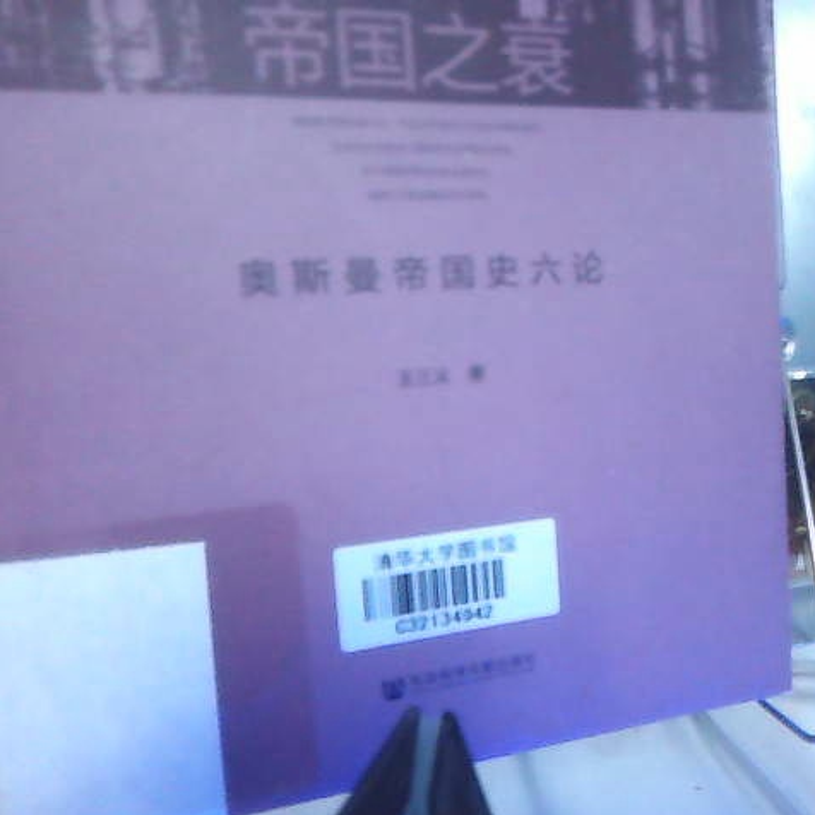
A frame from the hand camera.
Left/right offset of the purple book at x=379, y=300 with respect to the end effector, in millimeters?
13mm to the left.
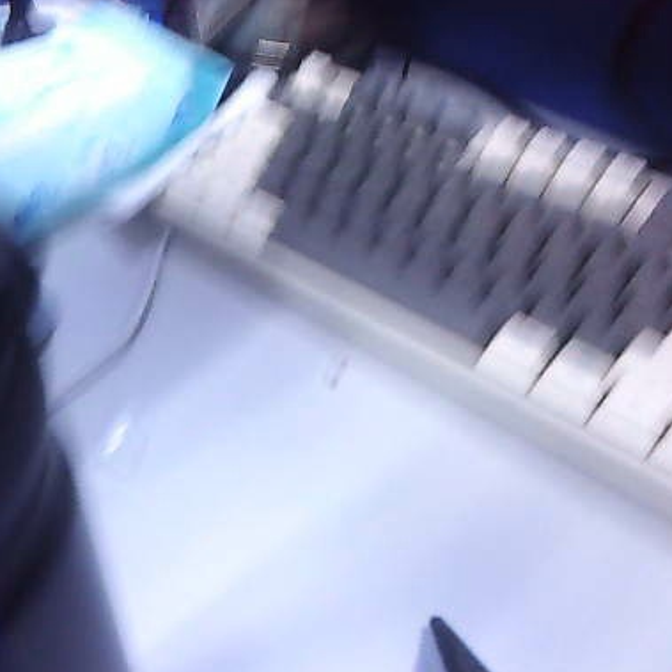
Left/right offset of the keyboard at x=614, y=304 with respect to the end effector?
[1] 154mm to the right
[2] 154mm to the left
1
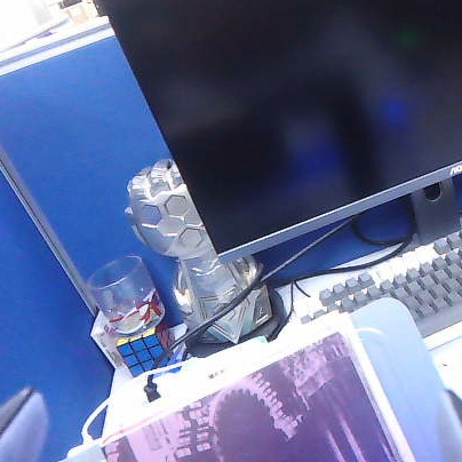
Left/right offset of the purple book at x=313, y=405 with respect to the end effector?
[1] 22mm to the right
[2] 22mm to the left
1
